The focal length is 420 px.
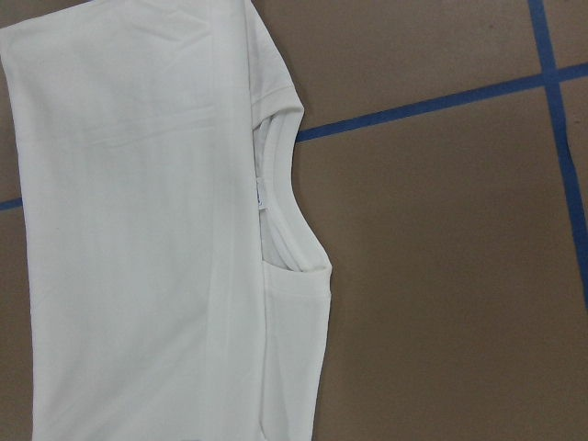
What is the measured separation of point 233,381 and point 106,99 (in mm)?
323

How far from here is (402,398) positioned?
345mm

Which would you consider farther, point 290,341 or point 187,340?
point 187,340

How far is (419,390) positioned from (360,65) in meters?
0.277

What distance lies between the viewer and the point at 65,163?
0.472 m

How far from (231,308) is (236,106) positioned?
190mm

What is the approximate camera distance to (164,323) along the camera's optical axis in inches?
16.39

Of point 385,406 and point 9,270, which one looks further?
point 9,270

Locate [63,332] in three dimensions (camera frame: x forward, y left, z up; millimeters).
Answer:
(458, 249, -122)

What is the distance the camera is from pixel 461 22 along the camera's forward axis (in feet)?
1.136

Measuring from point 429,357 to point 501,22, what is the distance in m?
0.273

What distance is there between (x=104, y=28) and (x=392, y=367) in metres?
0.454

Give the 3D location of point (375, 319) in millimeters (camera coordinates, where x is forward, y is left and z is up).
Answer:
(355, -67, -84)

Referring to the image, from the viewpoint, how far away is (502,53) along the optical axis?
0.335m

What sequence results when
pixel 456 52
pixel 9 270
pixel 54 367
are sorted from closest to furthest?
pixel 456 52
pixel 54 367
pixel 9 270

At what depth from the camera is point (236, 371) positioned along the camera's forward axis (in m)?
0.391

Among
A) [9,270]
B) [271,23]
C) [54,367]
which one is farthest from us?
[9,270]

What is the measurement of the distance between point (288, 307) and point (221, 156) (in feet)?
0.507

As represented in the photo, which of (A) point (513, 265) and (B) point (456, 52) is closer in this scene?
(A) point (513, 265)

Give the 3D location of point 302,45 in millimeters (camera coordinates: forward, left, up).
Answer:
(388, -7, 159)

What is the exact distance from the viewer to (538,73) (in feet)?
1.070

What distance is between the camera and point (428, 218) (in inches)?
13.63

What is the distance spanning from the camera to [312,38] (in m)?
0.386
